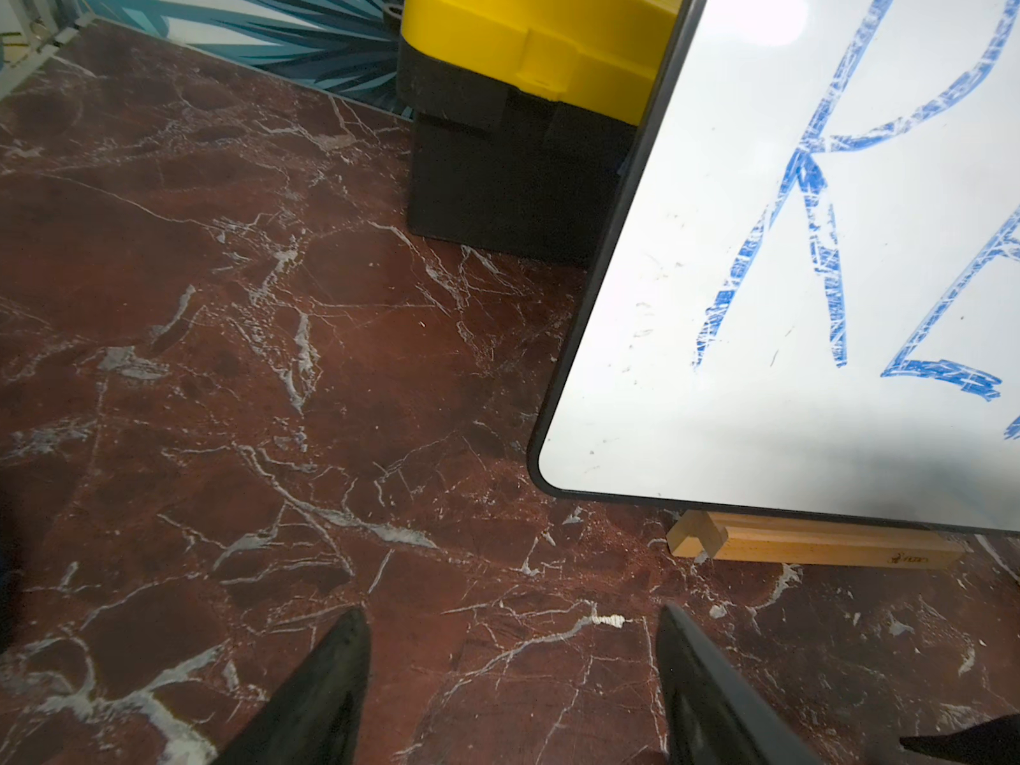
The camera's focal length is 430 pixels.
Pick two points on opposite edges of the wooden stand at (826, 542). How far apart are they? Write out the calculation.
Real span ≈ 19.5 cm
Opposite edges: (668, 532), (965, 552)
Span in the image = √((965 − 668)² + (552 − 532)²) = 298 px
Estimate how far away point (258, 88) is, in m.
0.372
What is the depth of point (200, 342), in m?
0.248
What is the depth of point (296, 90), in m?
0.386
